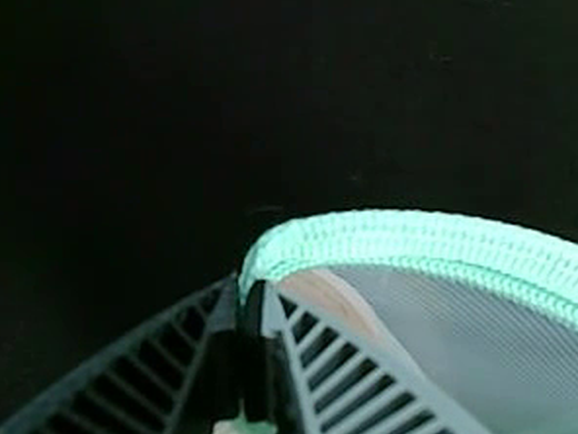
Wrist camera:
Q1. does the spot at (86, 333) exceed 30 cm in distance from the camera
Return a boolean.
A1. false

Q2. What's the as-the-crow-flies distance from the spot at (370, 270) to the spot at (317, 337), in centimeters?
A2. approximately 3.8 cm

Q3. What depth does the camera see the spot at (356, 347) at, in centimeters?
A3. approximately 11.6 cm

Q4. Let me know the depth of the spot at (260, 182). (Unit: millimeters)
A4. approximately 251 mm

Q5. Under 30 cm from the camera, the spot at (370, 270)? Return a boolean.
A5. true

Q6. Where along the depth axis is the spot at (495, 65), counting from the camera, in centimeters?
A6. approximately 25.6 cm

